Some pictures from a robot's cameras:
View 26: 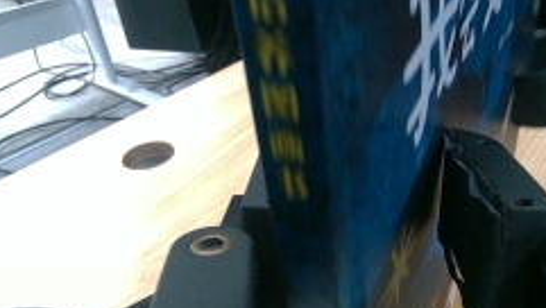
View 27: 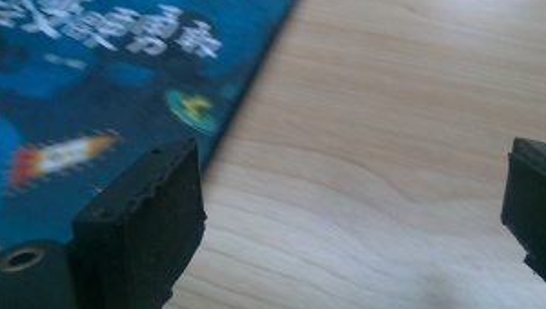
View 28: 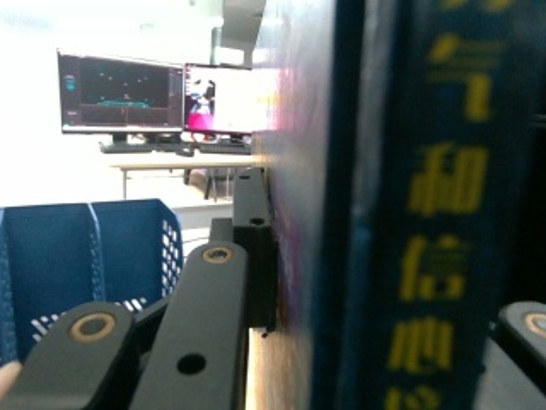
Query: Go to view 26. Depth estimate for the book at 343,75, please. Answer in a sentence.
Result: Relative to the camera, the book at 343,75 sits at a depth of 2.3 in.
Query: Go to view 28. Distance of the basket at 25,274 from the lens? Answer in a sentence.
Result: The distance between the lens and the basket at 25,274 is 15.5 in.
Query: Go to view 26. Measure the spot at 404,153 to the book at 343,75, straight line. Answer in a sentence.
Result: The distance from the spot at 404,153 to the book at 343,75 is 1.1 in.
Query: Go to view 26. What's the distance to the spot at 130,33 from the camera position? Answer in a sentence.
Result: In camera coordinates, the spot at 130,33 has a depth of 84.6 in.
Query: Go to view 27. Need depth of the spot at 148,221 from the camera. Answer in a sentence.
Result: The image puts the spot at 148,221 at a depth of 2.8 in.
